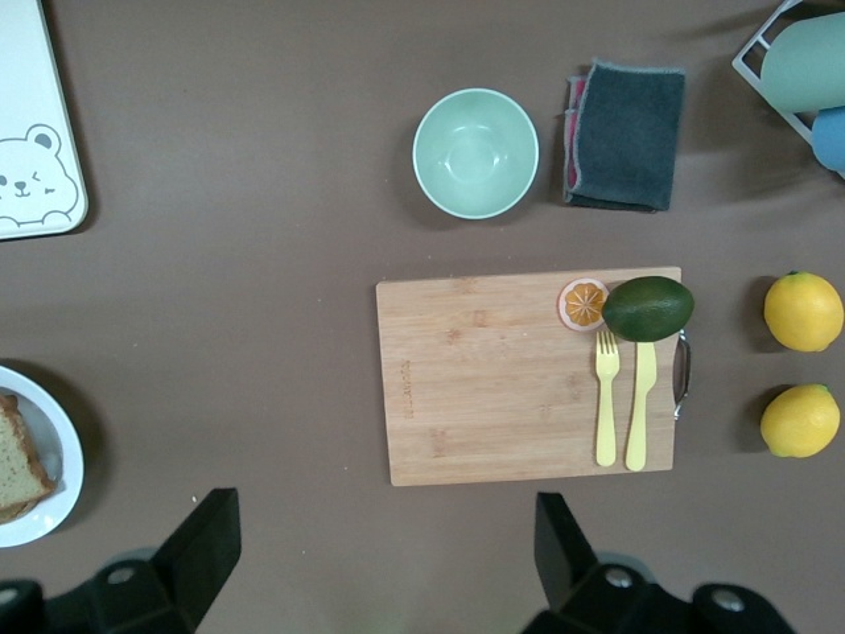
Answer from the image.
my fingertips and the cutting board near <491, 383>: how far apart in metres?
Answer:
0.413 m.
